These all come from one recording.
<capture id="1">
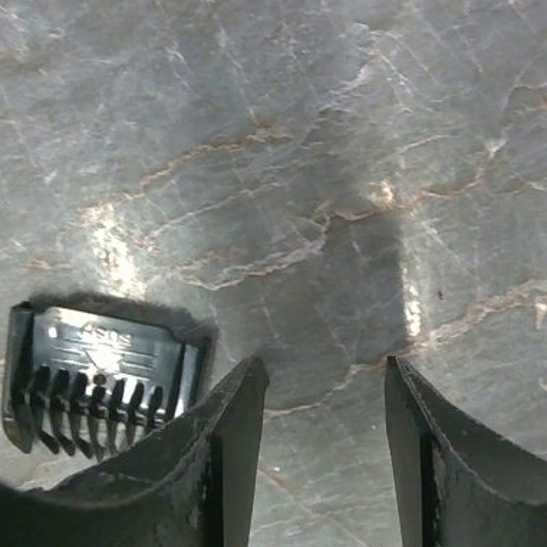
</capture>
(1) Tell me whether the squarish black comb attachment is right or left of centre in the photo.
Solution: left
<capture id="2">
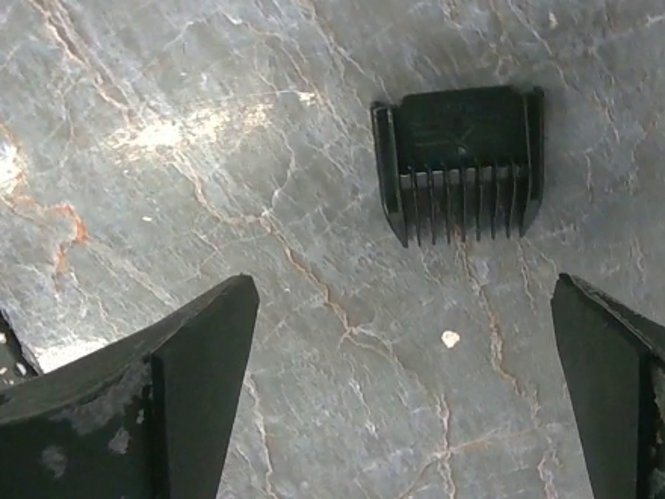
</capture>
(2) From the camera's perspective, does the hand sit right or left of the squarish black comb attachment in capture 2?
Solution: left
